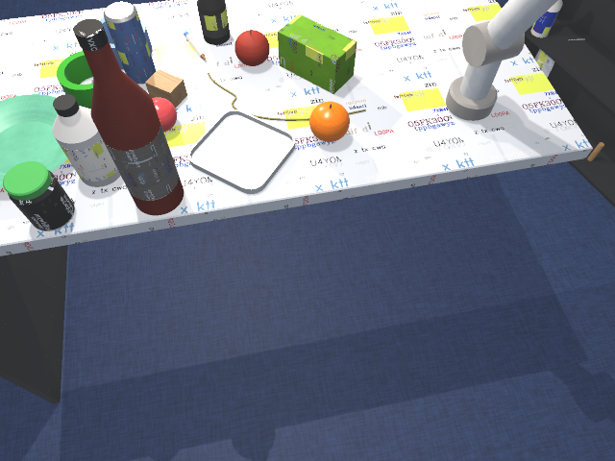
Under 20 in from the camera, the bottle @ x=83, y=142? (yes/no) No.
Find the distance between the jar @ x=38, y=196 and the camera. [inches] Round it. 27 in.
Identify whichever of the box @ x=316, y=53 and the spot at pixel x=204, y=226 lies farther from the camera. The spot at pixel x=204, y=226.
